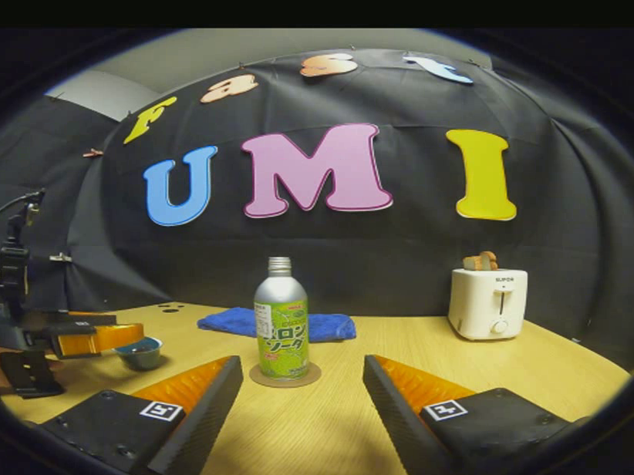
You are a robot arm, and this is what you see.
**Question:** distance from camera to the bottle?
A) 11 in B) 19 in
**Answer:** A

**Question:** Find the distance between the white toaster and the camera.
A) 4 in B) 8 in C) 14 in
**Answer:** C

**Question:** Check which of the round coaster and the blue cloth is farther from the camera.
A) the round coaster B) the blue cloth
**Answer:** B

